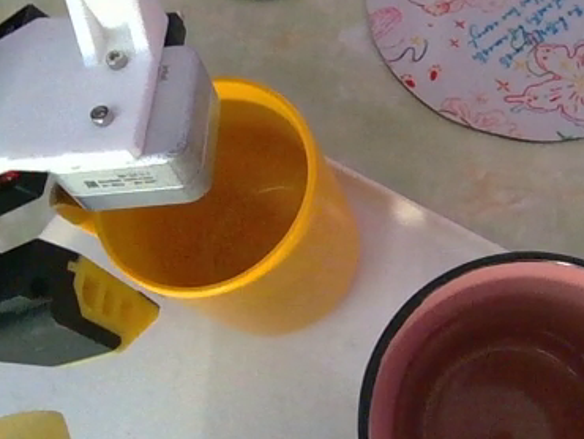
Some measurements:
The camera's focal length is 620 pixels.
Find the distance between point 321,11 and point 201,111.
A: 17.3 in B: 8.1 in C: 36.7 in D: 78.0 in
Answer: B
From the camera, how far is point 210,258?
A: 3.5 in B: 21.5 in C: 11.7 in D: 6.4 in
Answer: C
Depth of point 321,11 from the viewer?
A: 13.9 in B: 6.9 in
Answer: A
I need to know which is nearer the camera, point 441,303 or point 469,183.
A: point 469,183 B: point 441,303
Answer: B
